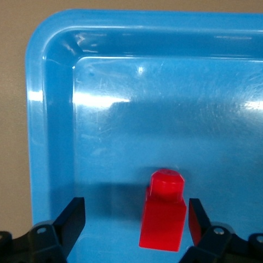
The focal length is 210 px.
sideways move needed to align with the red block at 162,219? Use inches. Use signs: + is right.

0.8

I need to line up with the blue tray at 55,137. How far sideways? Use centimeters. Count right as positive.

-6.0

